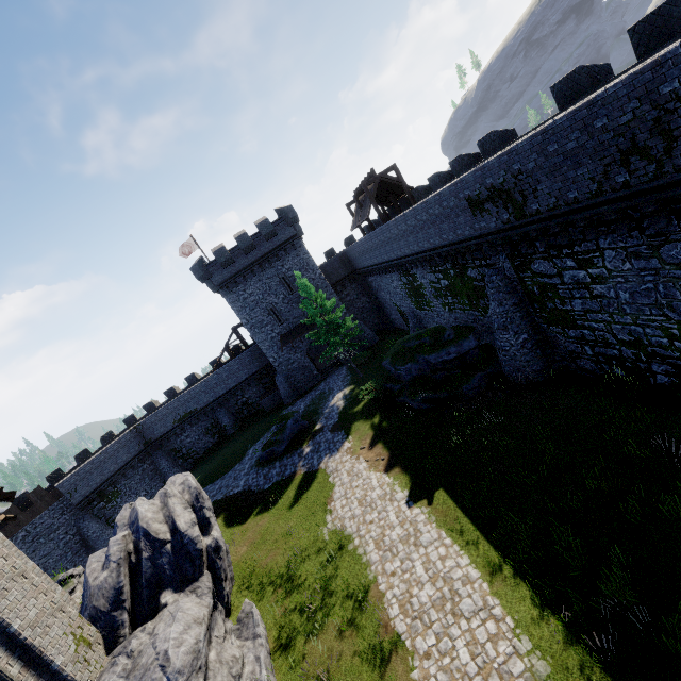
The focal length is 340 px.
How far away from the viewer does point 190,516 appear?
13117mm

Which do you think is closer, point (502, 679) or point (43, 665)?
point (502, 679)

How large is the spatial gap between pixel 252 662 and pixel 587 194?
1727 cm

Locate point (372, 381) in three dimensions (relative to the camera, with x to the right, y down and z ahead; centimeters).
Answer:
(237, 299, 2484)

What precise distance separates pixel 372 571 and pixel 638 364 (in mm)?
12381

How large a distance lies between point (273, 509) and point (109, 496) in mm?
25475

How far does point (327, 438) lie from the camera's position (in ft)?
78.2

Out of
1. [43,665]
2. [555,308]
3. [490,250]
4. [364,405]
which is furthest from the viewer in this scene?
[364,405]

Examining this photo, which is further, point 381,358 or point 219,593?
point 381,358

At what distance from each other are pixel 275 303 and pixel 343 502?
919 inches

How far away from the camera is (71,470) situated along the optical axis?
3600 centimetres

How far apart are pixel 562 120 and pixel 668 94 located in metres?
2.45

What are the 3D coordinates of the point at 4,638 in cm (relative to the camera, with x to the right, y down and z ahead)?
(-823, 732, 835)

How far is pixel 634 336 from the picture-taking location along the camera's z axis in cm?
1192

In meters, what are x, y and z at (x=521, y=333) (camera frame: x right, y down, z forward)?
(8.74, -0.33, 16.41)

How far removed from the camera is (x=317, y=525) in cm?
1633

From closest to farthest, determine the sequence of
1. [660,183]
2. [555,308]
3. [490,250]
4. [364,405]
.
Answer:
[660,183] < [555,308] < [490,250] < [364,405]

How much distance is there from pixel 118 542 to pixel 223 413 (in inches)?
1092

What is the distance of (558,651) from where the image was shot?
26.1ft

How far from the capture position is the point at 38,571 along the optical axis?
12625 millimetres

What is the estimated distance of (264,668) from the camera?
403 inches

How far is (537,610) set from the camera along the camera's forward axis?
887 centimetres

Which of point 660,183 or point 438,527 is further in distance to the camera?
point 438,527
